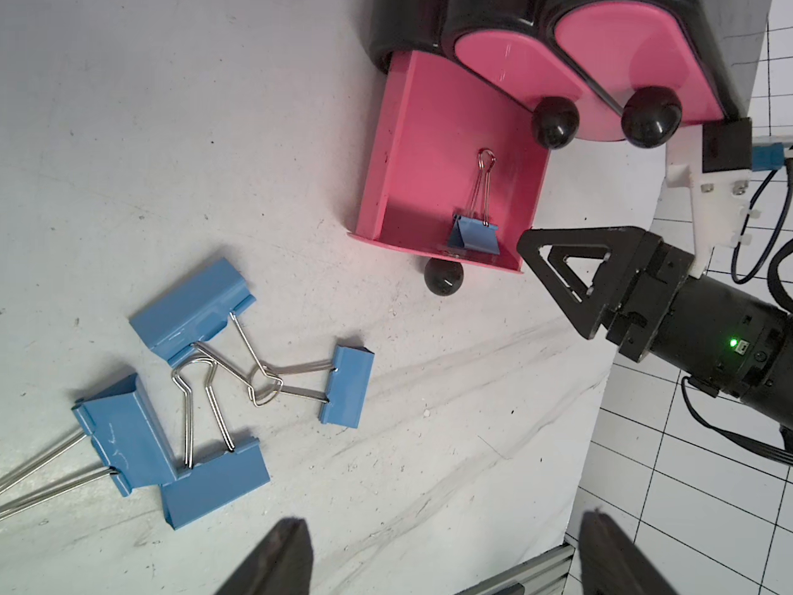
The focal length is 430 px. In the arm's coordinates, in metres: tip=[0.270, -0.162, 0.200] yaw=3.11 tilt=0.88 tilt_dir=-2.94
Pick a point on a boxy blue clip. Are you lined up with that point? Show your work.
Boxy blue clip: pixel (186, 316)
Spot straight below the gripper: (153, 334)
Gap right in the picture ≈ 0.014 m
Gap up in the picture ≈ 0.005 m
Picture right, in the arm's axes = (cos(yaw), sin(yaw)) = (cos(3.11), sin(3.11)) = (-1.000, 0.032)
Picture up, in the arm's axes = (-sin(yaw), cos(yaw)) = (-0.032, -1.000)
Move = gap right · picture right + gap up · picture up = 0.014 · (-1.000, 0.032) + 0.005 · (-0.032, -1.000) = (-0.014, -0.005) m
Goal = tip + move = (0.270, -0.162) + (-0.014, -0.005) = (0.256, -0.167) m
Distance to move = √((-0.014)² + (-0.005)²) = 0.015 m
Lined up (within 0.02 m)? 0.015 < 0.02, so yes
